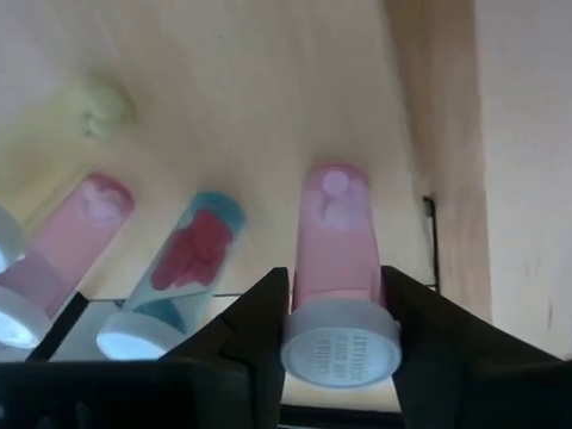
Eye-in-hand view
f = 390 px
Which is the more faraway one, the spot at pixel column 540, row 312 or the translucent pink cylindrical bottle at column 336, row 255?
the spot at pixel column 540, row 312
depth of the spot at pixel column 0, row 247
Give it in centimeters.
around 8.4 centimeters
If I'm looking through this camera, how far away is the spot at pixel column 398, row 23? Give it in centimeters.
around 13.3 centimeters
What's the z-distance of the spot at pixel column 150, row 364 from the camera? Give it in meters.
around 0.036 meters
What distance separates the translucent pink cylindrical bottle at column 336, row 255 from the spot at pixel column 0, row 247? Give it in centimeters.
around 7.6 centimeters
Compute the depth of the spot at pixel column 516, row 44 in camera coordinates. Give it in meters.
around 0.128 meters
